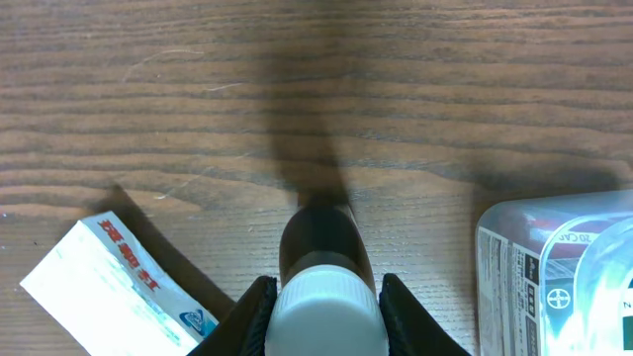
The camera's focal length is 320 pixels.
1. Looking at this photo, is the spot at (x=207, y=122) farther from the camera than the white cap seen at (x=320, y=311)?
yes
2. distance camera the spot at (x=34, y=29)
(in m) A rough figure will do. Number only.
0.18
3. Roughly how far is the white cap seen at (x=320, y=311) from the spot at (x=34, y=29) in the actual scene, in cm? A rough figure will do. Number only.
23
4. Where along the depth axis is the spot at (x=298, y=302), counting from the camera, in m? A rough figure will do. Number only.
0.07
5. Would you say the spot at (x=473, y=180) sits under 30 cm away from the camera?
yes
